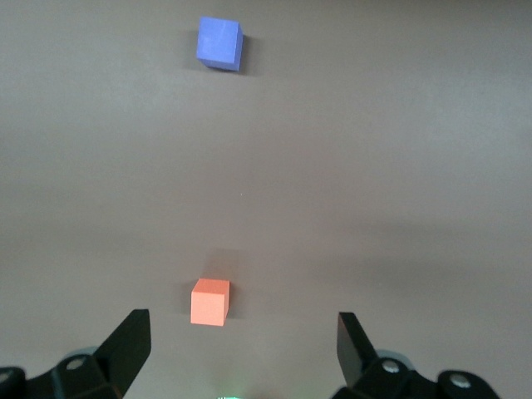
Q: How far apart are the jaw tips and the orange block at (209, 303)?
A. 0.782 meters B. 0.442 meters C. 0.250 meters
A: B
Q: The blue block at (220, 36), relative to the gripper: left side or right side?
A. left B. right
A: A
Q: What is the projected distance from the fingertips to the blue block at (220, 36) along the approach direction?
A. 0.700 meters B. 0.180 meters C. 0.092 meters D. 0.355 meters
A: D
Q: Up or down in the image to point at the blue block at (220, 36)?
A. up B. down
A: A
